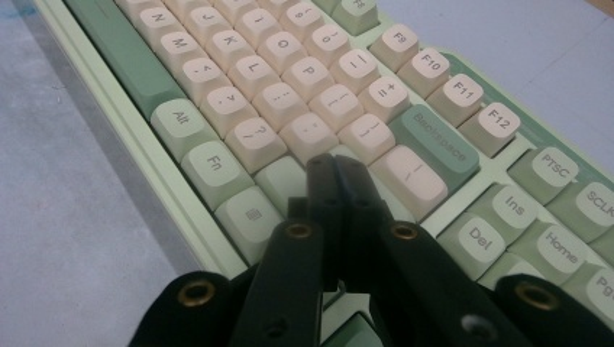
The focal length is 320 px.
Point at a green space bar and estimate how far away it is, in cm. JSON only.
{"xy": [152, 88], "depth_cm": 12.1}
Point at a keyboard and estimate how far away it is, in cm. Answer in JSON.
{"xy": [242, 86], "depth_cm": 13.0}
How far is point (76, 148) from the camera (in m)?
0.134
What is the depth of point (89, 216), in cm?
12.1
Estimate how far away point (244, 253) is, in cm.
10.2
